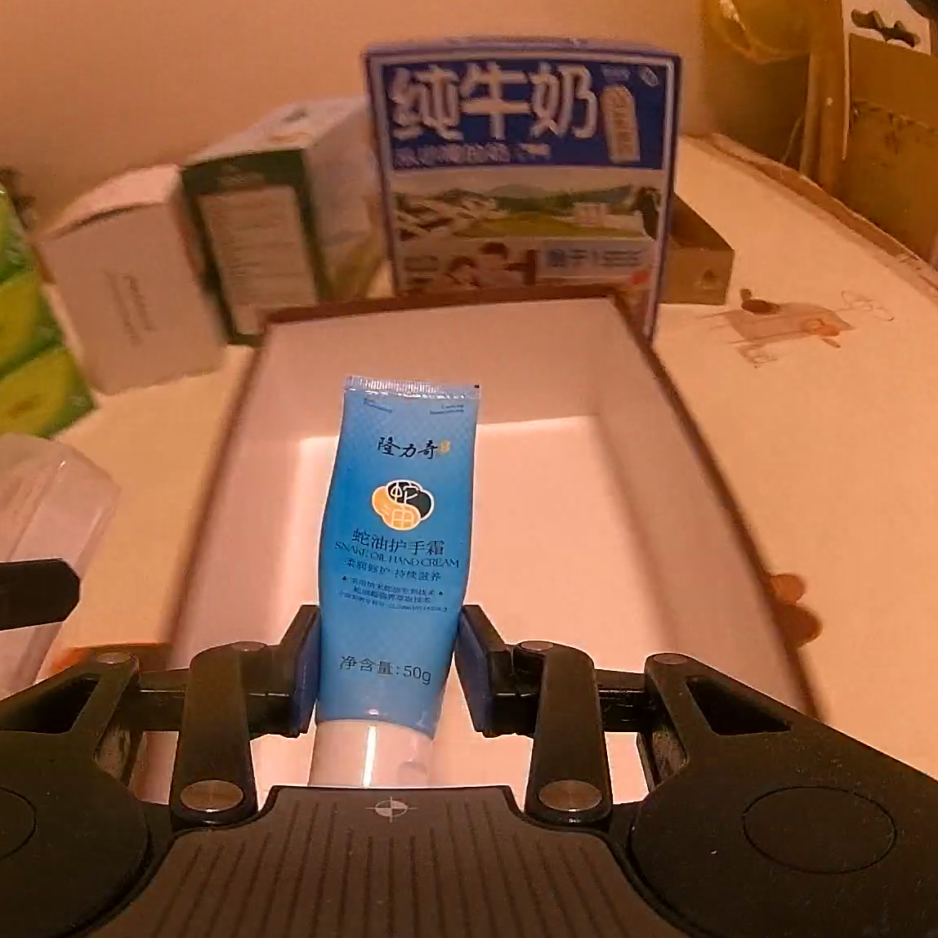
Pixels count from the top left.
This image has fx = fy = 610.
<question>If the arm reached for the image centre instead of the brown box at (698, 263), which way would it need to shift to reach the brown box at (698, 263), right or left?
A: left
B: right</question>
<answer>B</answer>
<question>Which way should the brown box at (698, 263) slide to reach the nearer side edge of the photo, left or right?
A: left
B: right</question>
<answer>B</answer>
